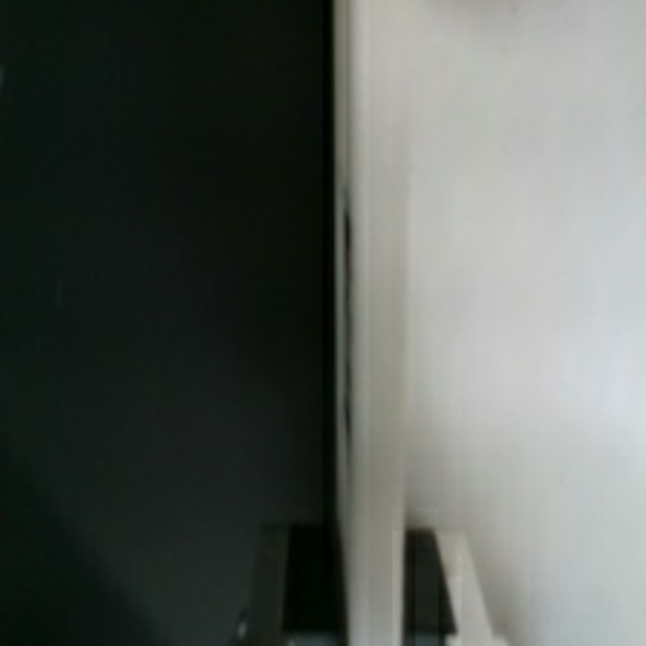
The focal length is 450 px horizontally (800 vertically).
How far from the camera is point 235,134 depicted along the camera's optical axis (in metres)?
0.09

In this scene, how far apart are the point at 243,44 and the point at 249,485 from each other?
5.3 cm

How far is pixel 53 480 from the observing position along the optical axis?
104 mm

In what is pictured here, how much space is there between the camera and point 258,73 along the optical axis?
8.9 centimetres

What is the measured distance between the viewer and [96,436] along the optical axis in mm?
102

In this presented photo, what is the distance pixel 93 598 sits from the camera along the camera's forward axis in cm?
10.9

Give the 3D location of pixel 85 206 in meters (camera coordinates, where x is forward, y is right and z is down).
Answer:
(0.094, -0.050, -0.013)

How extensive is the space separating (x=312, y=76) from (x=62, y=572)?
8.7cm

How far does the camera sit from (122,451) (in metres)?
0.10

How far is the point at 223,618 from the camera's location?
0.11 metres

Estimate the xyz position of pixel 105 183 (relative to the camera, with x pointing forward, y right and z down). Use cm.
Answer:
(9.3, -4.5, -1.5)

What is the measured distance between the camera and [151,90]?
3.55 inches

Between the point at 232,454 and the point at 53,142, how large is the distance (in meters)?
0.05

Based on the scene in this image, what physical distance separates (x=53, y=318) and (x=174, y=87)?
0.04m

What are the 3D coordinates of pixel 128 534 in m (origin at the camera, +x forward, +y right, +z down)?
(0.106, -0.046, 0.028)

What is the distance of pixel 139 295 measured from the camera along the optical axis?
97 mm

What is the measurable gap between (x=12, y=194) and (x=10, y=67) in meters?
0.01
